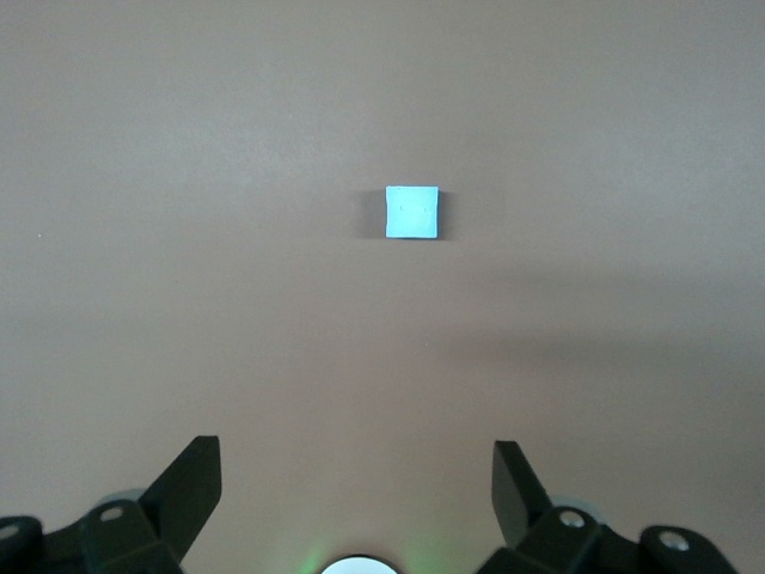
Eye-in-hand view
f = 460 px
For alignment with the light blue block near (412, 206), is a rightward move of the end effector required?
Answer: Yep
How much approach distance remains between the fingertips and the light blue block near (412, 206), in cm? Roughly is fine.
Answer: Approx. 40 cm
